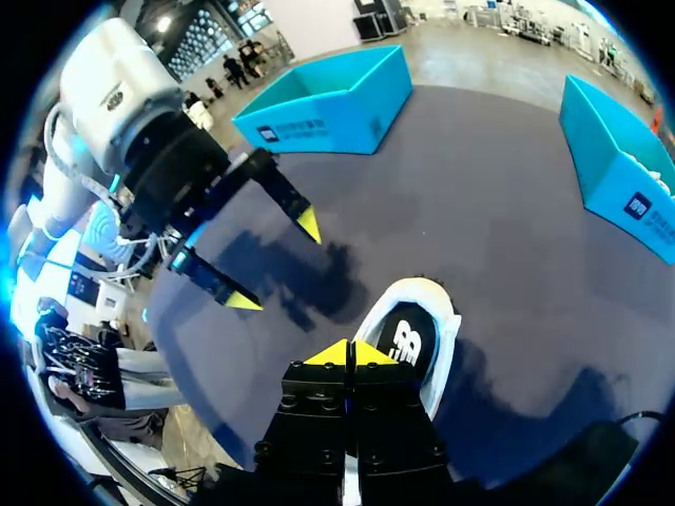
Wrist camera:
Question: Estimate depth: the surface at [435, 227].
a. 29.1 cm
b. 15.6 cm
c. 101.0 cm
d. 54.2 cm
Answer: a

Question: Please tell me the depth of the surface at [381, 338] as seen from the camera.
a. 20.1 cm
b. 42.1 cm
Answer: a

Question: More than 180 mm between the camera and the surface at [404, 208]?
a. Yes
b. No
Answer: a

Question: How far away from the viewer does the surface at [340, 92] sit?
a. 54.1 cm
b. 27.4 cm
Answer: b

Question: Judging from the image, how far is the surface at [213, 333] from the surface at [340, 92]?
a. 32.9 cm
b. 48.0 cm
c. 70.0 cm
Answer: b

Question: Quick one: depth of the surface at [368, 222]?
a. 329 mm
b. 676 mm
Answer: a

